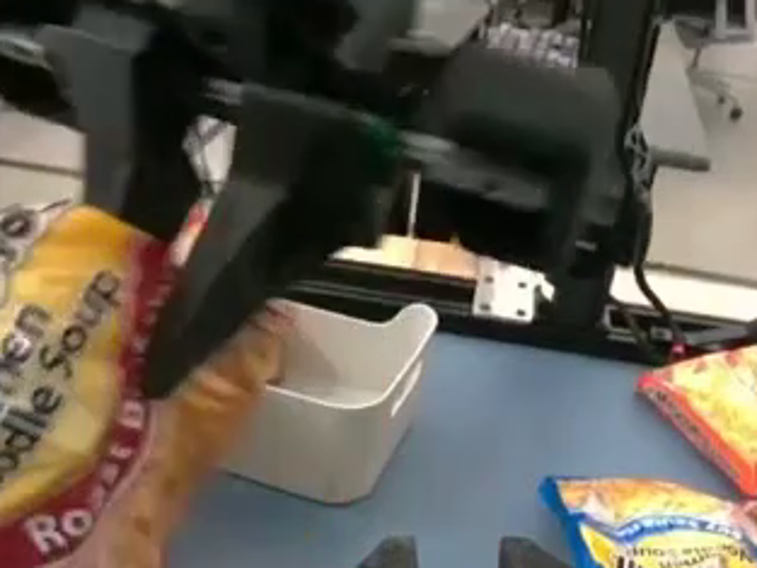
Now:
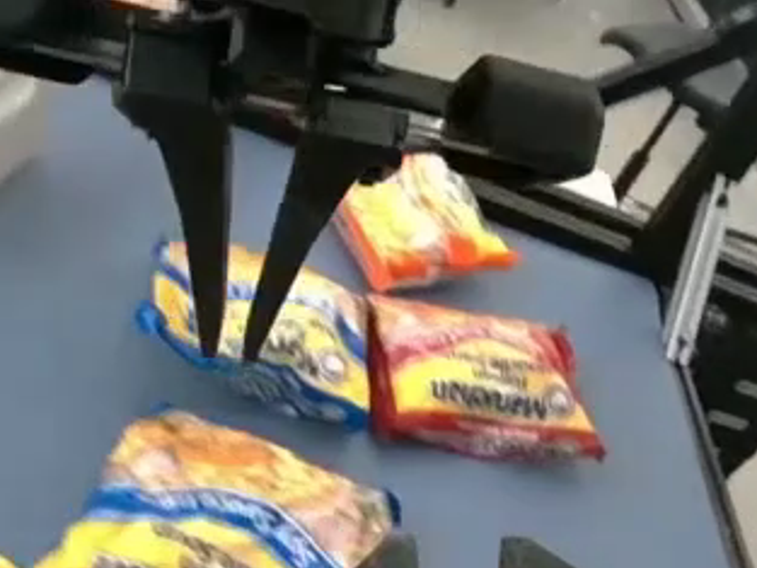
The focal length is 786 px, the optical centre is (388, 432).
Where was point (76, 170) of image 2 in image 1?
[447, 423]
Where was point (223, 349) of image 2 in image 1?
out of view
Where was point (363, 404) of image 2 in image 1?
out of view
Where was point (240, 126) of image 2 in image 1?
[563, 350]
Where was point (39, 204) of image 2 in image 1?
[430, 461]
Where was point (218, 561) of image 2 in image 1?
out of view
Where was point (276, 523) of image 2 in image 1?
out of view
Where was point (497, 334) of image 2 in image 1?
out of view
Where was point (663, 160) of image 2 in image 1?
out of view
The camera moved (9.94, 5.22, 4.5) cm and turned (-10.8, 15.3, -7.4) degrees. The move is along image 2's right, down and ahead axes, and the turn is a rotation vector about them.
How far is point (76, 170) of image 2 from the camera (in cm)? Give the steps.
Match in image 1: (447, 423)
Lens distortion: small
With the camera's turn undone = (447, 423) rotated by (10.8, -15.3, 7.4) degrees = (245, 265)
Disparity in x = 245 - 76 = 169 px
Pixels from centre = 245 - 388 = -143 px
Depth = (focal length * move right - pixels from centre * move ahead) / disparity = (786 * 9.94 - (-143) * 4.5) / 169 = (7812.84 - (-643.5)) / 169 = 8456.34 / 169 = 50.0 cm
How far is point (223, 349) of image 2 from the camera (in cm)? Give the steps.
Match in image 1: out of view, so can't triangulate
Depth ~ 38.2 cm
